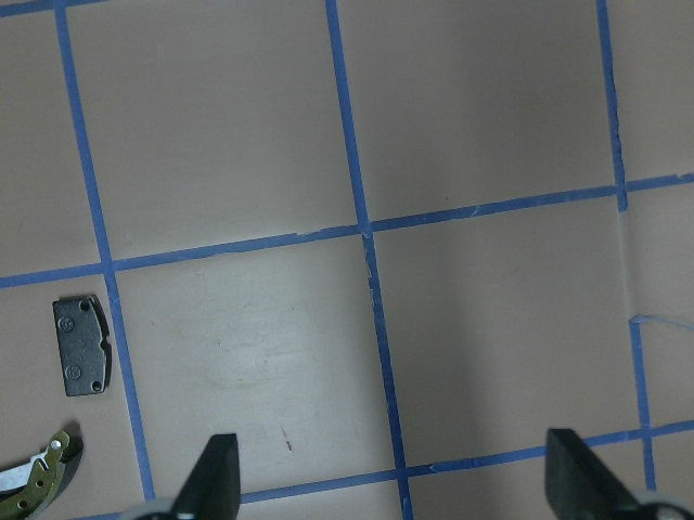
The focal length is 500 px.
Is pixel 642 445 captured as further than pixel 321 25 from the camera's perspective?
Yes

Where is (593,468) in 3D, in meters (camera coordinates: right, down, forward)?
(0.058, 0.050, 0.120)

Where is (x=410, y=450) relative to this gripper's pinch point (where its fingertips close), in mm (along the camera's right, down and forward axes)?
(46, 123, 323)

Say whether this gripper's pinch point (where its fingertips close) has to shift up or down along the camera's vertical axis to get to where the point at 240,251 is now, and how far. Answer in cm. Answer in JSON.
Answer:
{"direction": "up", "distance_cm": 6.7}

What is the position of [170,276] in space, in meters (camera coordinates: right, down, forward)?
(-0.165, 0.014, 0.465)

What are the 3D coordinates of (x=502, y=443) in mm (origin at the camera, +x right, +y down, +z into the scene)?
(147, 175, 484)

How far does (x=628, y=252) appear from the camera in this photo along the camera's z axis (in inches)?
18.62

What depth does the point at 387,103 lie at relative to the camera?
1.501 ft

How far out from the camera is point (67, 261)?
46.1cm

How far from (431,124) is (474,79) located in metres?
0.056

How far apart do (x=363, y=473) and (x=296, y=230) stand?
242 mm

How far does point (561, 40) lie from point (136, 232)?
42.6 centimetres

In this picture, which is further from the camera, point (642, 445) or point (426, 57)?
point (642, 445)

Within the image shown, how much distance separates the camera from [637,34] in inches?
18.03

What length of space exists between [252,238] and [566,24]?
347 mm

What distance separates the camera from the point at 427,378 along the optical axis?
0.478 meters

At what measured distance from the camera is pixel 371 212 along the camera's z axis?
46.5 cm

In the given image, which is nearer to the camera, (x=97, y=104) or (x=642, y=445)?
(x=97, y=104)

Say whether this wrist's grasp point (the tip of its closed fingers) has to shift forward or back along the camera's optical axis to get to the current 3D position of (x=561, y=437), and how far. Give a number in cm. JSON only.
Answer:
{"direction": "back", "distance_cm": 2.3}

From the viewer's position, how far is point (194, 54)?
450mm

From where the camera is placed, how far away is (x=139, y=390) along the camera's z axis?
47.2cm

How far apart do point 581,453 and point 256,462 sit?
1.339 feet

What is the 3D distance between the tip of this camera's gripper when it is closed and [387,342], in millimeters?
315

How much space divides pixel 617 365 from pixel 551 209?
164 mm

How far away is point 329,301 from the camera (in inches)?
18.50
